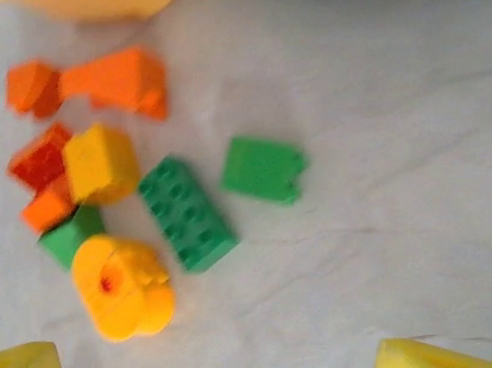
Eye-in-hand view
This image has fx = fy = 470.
<question>Is the statement 'the orange block located at (125, 80) is to the right of the gripper, as the camera sees it' true or false? Return JSON.</question>
<answer>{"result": "false"}</answer>
<question>If someone blew on the orange block located at (125, 80) from the side facing the middle of the photo, which way would it drift in the image, right or left? Return JSON.</question>
<answer>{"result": "left"}</answer>
